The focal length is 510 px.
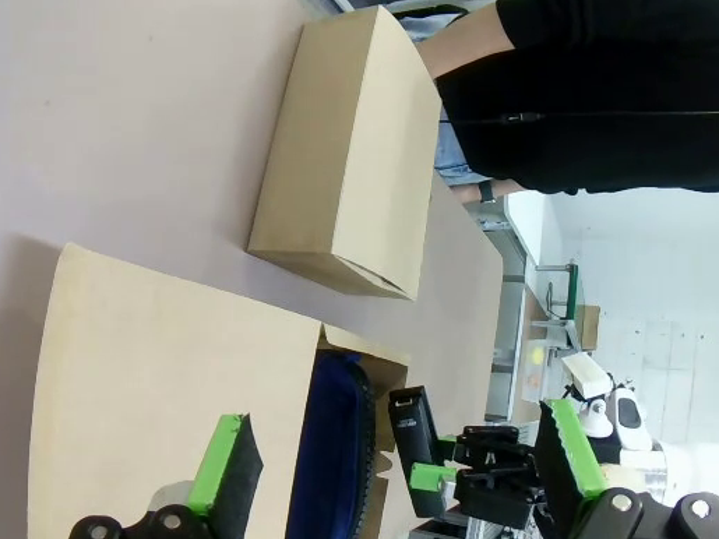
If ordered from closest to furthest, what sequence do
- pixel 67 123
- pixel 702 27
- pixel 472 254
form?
pixel 67 123 < pixel 702 27 < pixel 472 254

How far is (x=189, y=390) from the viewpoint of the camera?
0.287m

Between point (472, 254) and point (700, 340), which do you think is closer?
point (472, 254)

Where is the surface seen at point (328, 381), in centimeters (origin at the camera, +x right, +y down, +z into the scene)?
(-2.8, 9.9, 44.1)

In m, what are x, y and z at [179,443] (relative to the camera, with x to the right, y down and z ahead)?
(-0.109, 0.103, 0.278)

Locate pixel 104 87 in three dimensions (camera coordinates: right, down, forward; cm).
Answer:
(-16.9, -12.0, 28.9)

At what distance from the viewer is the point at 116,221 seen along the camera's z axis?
0.309m

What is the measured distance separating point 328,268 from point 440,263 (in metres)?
0.431

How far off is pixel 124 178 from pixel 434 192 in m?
0.566

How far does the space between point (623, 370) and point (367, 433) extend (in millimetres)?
3524

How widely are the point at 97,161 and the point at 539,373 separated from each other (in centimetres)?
229.7

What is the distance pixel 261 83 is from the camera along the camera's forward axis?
1.403 ft

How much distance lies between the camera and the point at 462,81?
753 millimetres

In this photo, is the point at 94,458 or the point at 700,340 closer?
the point at 94,458

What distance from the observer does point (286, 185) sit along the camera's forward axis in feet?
1.353

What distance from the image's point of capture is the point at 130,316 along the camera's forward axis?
0.854ft

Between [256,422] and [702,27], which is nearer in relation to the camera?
[256,422]

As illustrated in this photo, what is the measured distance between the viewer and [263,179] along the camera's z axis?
43.7 cm

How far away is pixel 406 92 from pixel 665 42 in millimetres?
391

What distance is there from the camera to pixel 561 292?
242.9cm

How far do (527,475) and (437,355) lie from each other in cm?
45.7

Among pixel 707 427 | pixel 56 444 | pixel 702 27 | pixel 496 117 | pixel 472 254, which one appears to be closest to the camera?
pixel 56 444

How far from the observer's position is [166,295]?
278 millimetres
